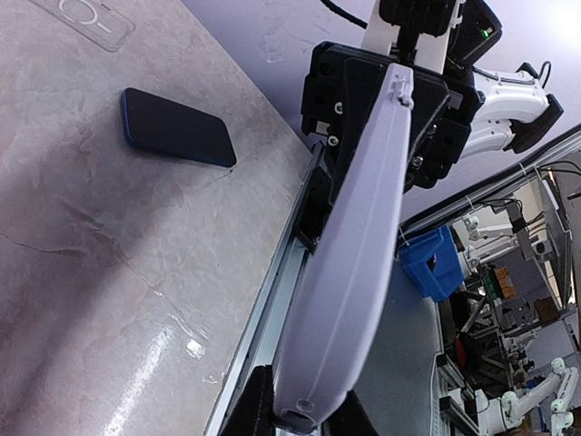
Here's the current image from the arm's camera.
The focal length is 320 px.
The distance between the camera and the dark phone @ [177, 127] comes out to 0.309 m.
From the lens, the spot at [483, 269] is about 3.605 m away.
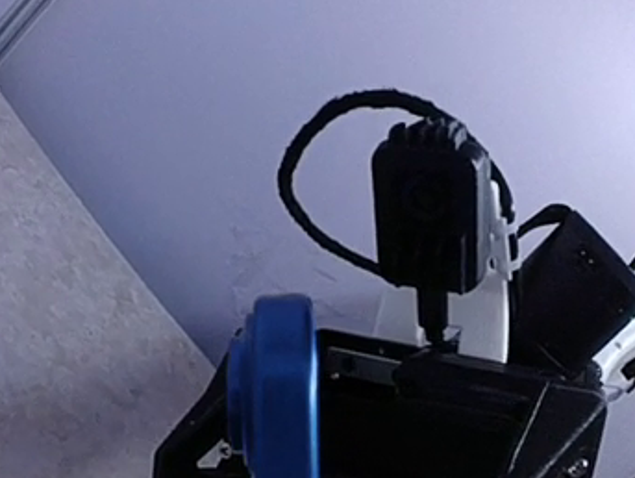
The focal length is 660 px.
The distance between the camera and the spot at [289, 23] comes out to 0.770 m.
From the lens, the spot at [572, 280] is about 0.269 m away.
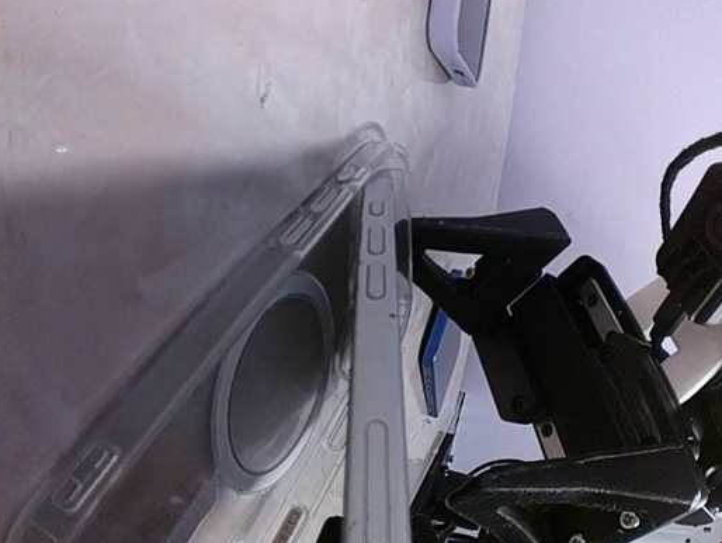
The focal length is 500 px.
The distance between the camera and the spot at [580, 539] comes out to 0.135 m.
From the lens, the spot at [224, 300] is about 0.092 m away.
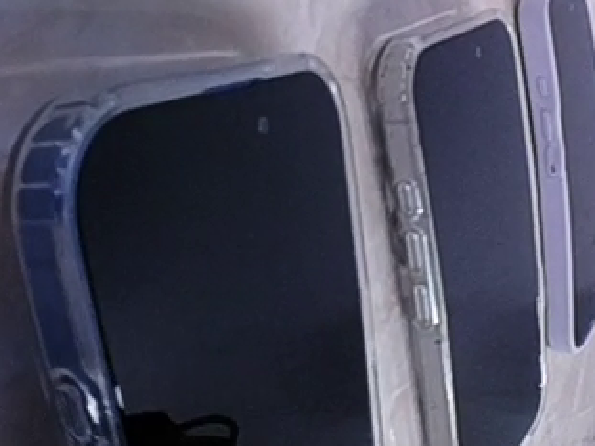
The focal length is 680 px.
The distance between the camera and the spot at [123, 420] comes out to 0.082 m.
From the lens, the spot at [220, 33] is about 0.119 m away.
